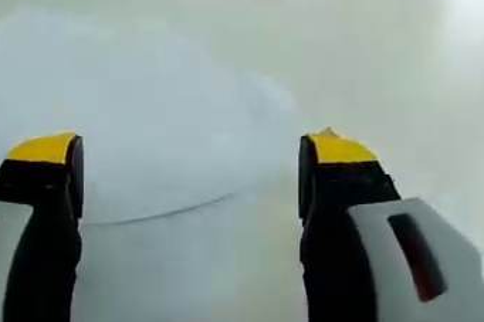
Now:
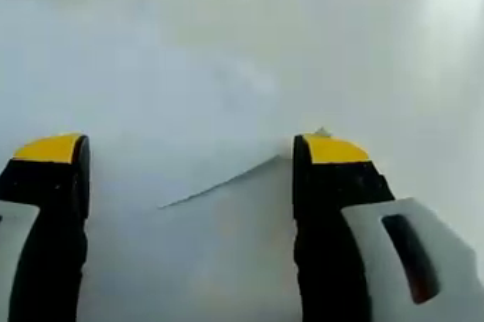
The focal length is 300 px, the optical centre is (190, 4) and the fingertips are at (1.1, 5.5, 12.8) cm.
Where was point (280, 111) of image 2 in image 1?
[297, 117]
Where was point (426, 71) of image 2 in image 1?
[440, 80]
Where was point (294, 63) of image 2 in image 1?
[313, 72]
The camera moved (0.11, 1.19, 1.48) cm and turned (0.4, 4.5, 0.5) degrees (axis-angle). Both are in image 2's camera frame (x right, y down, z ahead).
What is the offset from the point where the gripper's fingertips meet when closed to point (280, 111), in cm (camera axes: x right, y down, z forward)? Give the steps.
Match in image 1: (297, 117)
Lens distortion: too large to triangulate
Depth ~ 14.1 cm
Right of the camera ~ 4.6 cm
Down from the camera ~ 5.5 cm
Offset = (right, down, depth) - fingertips = (4.6, 5.5, 14.1) - (1.1, 5.5, 12.8) = (3.5, 0.0, 1.3) cm
Is that point where the fingertips would close? maybe
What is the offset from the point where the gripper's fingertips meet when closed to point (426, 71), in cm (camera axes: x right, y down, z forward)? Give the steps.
Match in image 1: (440, 80)
Lens distortion: too large to triangulate
Depth ~ 16.1 cm
Right of the camera ~ 16.9 cm
Down from the camera ~ 4.8 cm
Offset = (right, down, depth) - fingertips = (16.9, 4.8, 16.1) - (1.1, 5.5, 12.8) = (15.8, -0.7, 3.3) cm
Is that point where the fingertips would close? no
